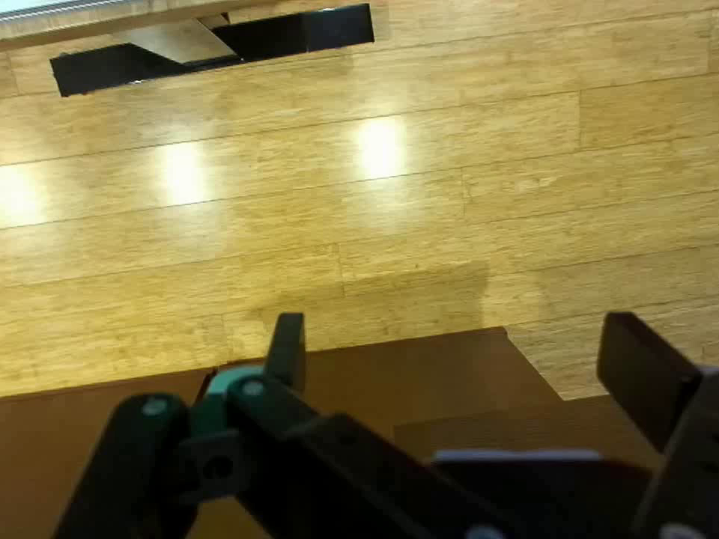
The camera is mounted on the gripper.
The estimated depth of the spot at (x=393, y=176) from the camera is 1.24 m.
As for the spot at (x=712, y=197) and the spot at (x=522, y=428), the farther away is the spot at (x=712, y=197).
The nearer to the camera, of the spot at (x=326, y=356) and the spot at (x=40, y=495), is the spot at (x=40, y=495).
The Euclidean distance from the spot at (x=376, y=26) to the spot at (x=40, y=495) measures 1.08 m.
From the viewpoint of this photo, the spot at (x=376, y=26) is 1.16 m away.
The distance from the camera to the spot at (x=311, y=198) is 1.24 m.
